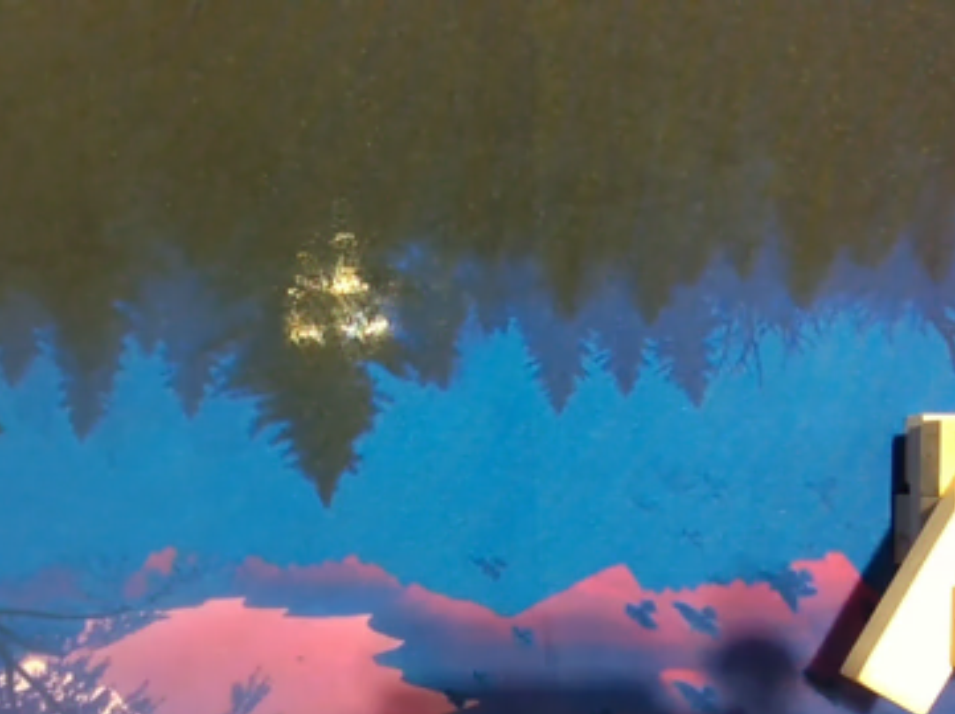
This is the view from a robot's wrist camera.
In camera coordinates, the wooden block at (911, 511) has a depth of 40.8 centimetres.
